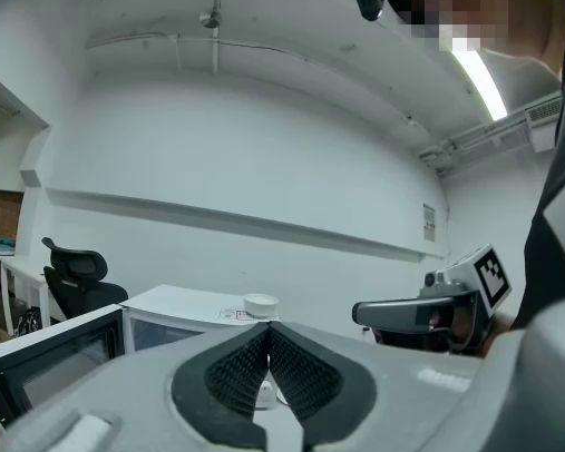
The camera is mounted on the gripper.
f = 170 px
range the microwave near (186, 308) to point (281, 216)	120 cm
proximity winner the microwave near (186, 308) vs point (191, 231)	the microwave near (186, 308)
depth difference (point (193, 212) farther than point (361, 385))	138 cm
